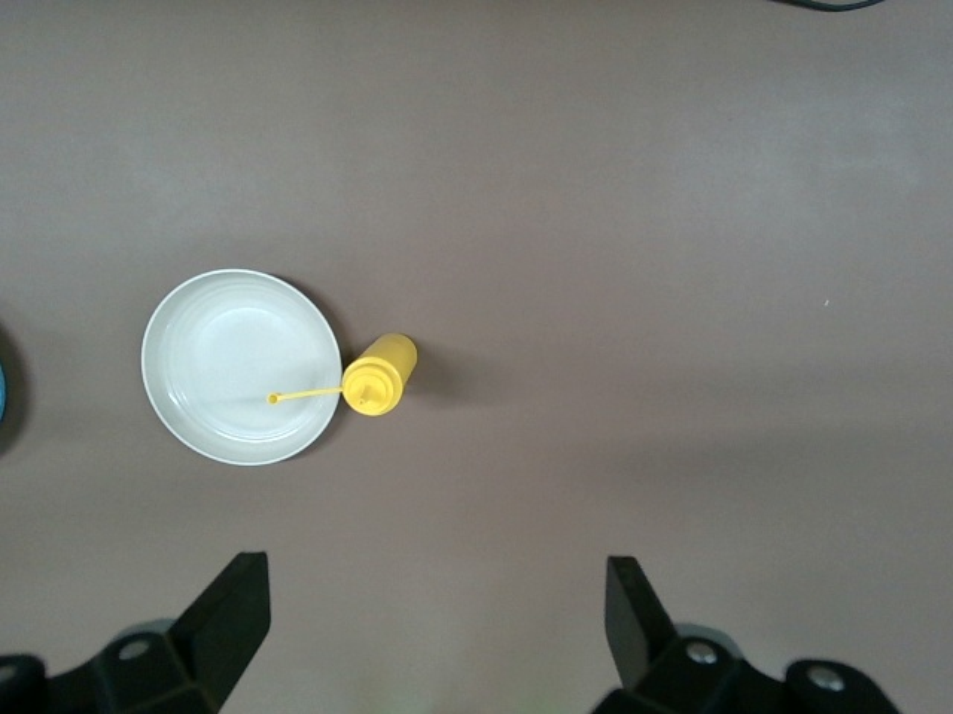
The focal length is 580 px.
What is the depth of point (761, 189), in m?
0.558
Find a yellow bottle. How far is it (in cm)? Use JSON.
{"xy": [375, 378], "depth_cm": 43.9}
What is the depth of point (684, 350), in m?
0.586
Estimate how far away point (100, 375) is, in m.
0.593
